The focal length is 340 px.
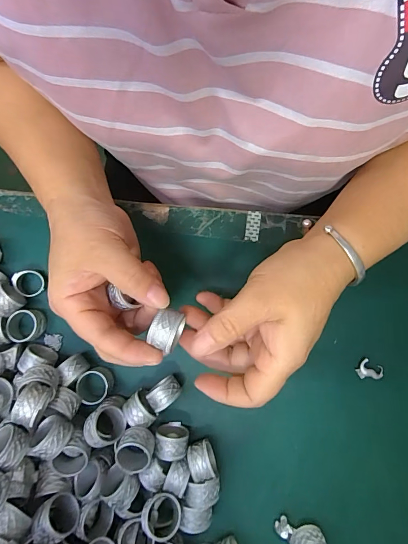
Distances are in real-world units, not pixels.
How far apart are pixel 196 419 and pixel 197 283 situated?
4.61 inches

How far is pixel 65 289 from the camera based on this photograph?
0.762 ft

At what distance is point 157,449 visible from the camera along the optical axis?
293 mm

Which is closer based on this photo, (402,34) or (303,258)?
(402,34)

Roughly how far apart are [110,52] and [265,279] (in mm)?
158

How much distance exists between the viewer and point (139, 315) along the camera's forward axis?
262mm

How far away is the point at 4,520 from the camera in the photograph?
259 millimetres

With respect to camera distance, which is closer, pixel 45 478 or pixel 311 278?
pixel 311 278

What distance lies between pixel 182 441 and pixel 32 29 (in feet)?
0.983

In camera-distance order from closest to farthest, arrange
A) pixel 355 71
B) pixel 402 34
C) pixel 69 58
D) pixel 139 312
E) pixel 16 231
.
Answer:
pixel 402 34 → pixel 355 71 → pixel 69 58 → pixel 139 312 → pixel 16 231

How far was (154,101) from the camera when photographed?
20.5cm

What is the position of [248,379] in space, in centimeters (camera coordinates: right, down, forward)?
(3.0, 6.7, 22.8)

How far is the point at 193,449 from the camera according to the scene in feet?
0.966

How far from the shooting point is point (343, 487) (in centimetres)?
30.0

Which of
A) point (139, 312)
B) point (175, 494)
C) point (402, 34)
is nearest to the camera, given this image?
point (402, 34)

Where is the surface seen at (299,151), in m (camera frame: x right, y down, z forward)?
(0.061, -0.078, 0.204)

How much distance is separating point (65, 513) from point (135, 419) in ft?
0.260

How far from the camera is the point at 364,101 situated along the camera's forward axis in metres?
0.159

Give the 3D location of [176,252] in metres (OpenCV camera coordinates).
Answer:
(-0.024, -0.021, 0.322)

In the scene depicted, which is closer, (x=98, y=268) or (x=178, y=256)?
(x=98, y=268)

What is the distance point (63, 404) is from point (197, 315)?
135mm

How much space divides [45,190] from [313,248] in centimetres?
19.4

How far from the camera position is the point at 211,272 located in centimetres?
32.1
